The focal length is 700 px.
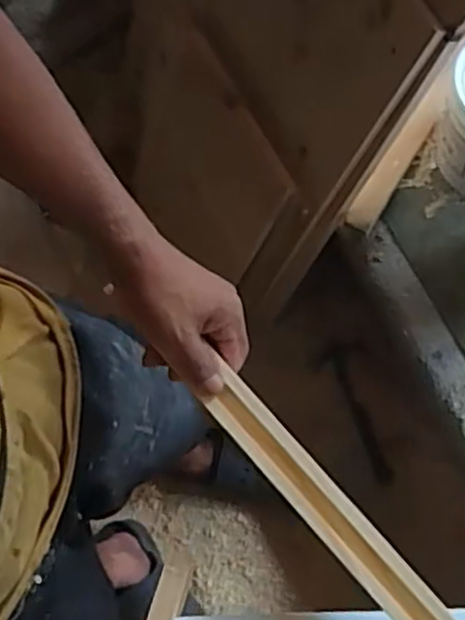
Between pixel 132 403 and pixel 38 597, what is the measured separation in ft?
0.591

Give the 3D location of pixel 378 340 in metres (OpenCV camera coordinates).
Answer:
(0.278, 0.058, 1.298)

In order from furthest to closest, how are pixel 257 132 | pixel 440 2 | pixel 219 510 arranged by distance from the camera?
pixel 219 510 > pixel 257 132 > pixel 440 2

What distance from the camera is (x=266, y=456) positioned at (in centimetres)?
51.0

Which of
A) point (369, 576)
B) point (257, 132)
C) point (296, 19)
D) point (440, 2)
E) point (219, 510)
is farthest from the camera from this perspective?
point (219, 510)

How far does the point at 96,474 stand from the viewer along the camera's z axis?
0.640 m

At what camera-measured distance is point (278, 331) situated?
1380mm

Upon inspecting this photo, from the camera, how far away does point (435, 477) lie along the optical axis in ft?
4.066

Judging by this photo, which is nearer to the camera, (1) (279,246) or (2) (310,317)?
(1) (279,246)

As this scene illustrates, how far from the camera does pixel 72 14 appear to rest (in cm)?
166.2

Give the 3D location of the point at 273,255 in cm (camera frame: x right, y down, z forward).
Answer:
(7.4, -9.6, 122.9)

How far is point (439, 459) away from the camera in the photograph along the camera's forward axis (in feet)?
4.060

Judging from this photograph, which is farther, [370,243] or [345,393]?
[345,393]

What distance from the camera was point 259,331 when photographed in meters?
1.384

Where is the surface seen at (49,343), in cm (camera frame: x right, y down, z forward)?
(-13.2, 2.4, 53.6)

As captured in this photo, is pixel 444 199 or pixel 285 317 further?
pixel 285 317

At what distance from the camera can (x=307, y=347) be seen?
136.2 centimetres

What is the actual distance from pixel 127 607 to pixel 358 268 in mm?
666

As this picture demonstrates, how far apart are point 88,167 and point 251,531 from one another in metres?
0.983

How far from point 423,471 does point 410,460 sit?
3.2 cm

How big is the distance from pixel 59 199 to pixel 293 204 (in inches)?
27.57

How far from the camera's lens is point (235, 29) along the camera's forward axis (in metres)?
1.181

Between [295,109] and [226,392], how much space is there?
0.671m
